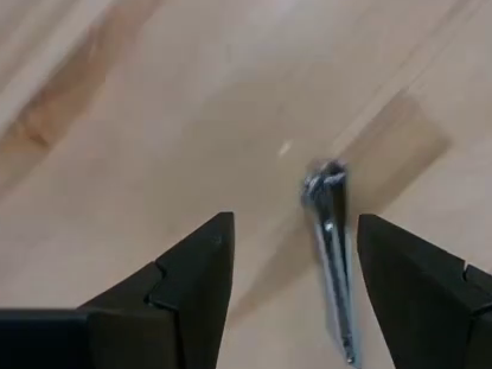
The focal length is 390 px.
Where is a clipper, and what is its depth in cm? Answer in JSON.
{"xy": [330, 250], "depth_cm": 15.2}
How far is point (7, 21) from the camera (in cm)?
12.5
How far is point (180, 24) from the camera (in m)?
0.133
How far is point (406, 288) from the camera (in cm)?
7.5
